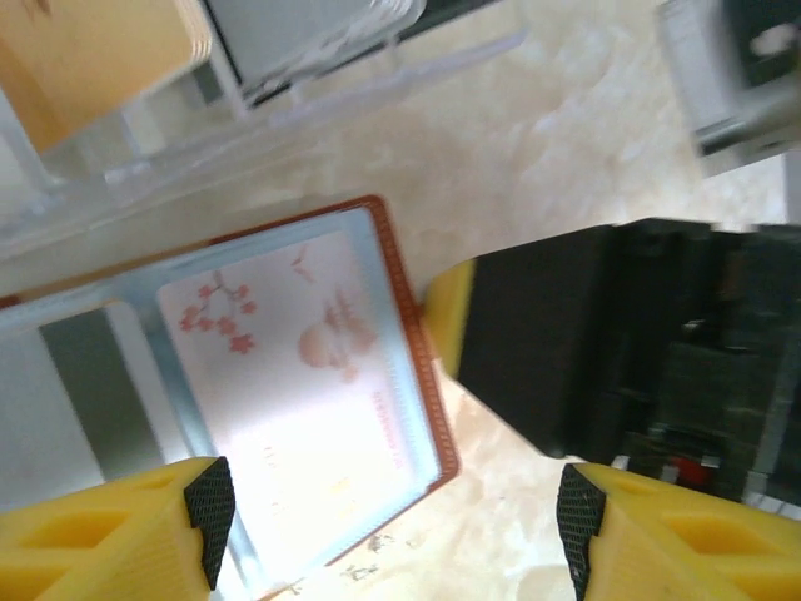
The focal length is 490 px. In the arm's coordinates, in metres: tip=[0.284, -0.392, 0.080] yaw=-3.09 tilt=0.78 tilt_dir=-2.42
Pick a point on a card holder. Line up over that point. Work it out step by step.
Card holder: pixel (408, 312)
Where the gripper would land: (278, 428)
Gap right in the image: about 0.049 m
Gap up in the image: about 0.032 m
Image right, in the arm's axes = (cos(yaw), sin(yaw)) = (cos(-3.09), sin(-3.09)) = (-0.999, -0.052)
Image up, in the arm's axes = (-sin(yaw), cos(yaw)) = (0.052, -0.999)
Move = gap right * image right + gap up * image up = 0.049 * (-0.999, -0.052) + 0.032 * (0.052, -0.999) = (-0.047, -0.035) m
New position = tip + move = (0.284, -0.392) + (-0.047, -0.035) = (0.237, -0.427) m
Length of the move = sqrt((-0.047)^2 + (-0.035)^2) = 0.059 m
Lined up already (within 0.02 m)? 0.059 >= 0.02, so no
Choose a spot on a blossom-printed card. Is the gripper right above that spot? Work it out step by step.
Blossom-printed card: pixel (313, 377)
Where the gripper would land: (278, 428)
Gap right in the image: about 0.011 m
Gap up in the image: about 0.013 m
Image right, in the arm's axes = (cos(yaw), sin(yaw)) = (cos(-3.09), sin(-3.09)) = (-0.999, -0.052)
Image up, in the arm's axes = (-sin(yaw), cos(yaw)) = (0.052, -0.999)
Move = gap right * image right + gap up * image up = 0.011 * (-0.999, -0.052) + 0.013 * (0.052, -0.999) = (-0.010, -0.014) m
New position = tip + move = (0.284, -0.392) + (-0.010, -0.014) = (0.274, -0.406) m
Length of the move = sqrt((-0.010)^2 + (-0.014)^2) = 0.017 m
Lined up (within 0.02 m)? 0.017 < 0.02, so yes
